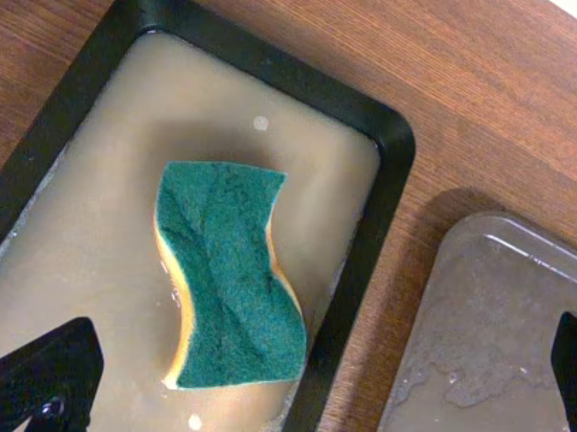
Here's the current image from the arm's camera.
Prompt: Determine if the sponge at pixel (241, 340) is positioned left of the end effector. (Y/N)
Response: Y

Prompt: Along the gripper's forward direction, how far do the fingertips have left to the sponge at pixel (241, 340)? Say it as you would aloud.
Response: four inches

